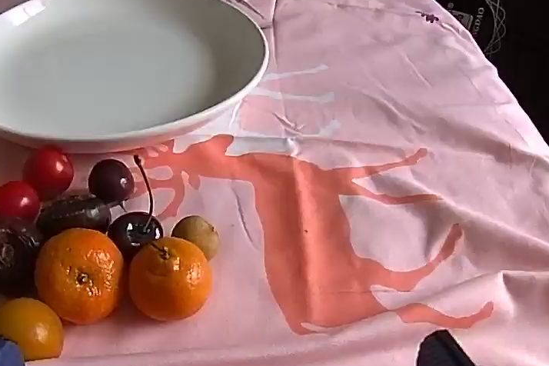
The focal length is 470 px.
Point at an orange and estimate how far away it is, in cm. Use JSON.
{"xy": [77, 274], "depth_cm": 20.6}
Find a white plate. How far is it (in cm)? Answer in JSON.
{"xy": [124, 66], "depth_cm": 38.0}
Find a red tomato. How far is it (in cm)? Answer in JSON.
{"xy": [13, 197], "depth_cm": 24.9}
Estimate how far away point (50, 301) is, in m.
0.204
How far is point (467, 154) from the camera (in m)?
0.333
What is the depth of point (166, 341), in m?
0.221
